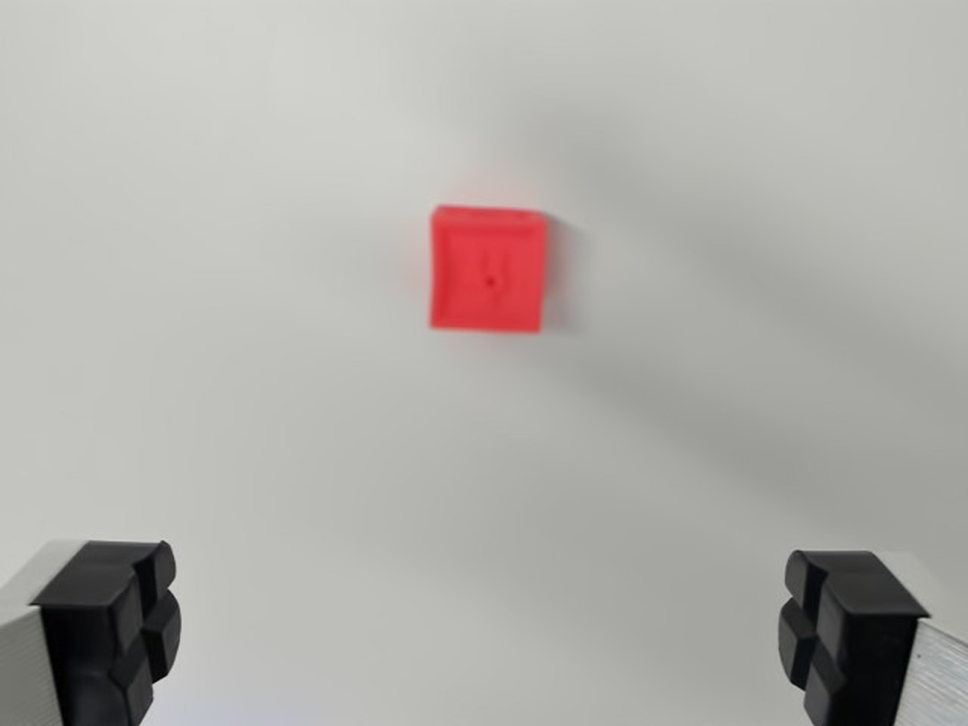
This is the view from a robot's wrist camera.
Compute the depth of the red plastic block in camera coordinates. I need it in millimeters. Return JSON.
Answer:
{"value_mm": 358}
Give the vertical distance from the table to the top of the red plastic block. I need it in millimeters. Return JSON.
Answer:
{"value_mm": 50}
